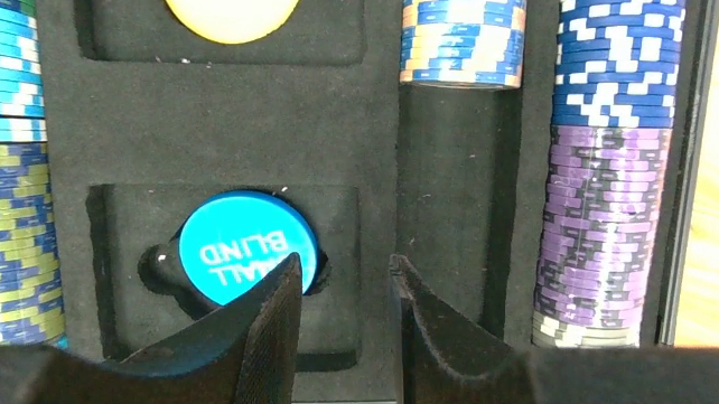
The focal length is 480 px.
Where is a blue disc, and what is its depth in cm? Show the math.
Position in the image: (243, 232)
Endpoints: (180, 256), (313, 233)
Span in pixels = sqrt((313 - 180)^2 + (256 - 233)^2) = 135 px
Real span ≈ 5.0 cm
Distance from the camera = focal length * real span / span in pixels = 480 * 5.0 / 135 = 17.8 cm
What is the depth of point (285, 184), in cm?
16.2
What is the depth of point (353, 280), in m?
0.18
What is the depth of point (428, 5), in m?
0.14
